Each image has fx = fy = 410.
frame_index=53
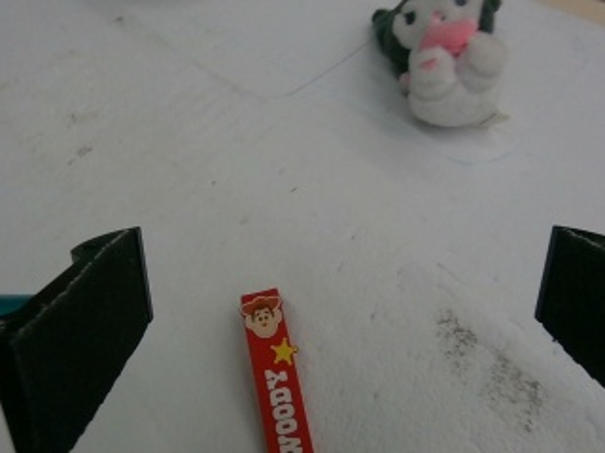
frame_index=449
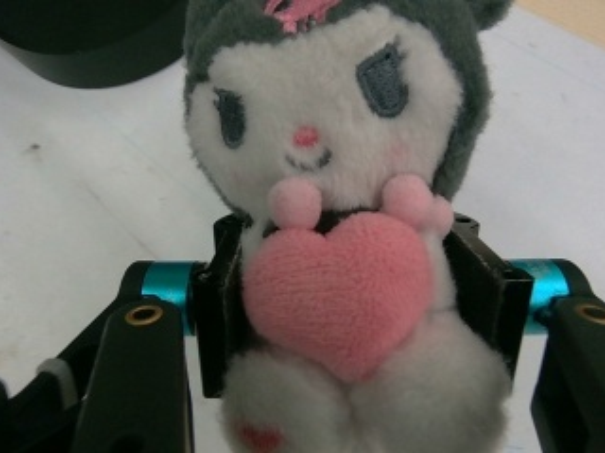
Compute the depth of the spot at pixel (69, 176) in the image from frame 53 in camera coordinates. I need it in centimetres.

Roughly 22.7 cm from the viewpoint.

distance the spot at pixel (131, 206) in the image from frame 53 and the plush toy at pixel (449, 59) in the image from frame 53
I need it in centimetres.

Around 18.3 cm, point to point.

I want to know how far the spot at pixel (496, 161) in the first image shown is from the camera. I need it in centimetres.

It's about 23.7 cm away.

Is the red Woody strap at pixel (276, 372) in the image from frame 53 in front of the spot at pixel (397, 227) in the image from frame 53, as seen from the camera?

Yep

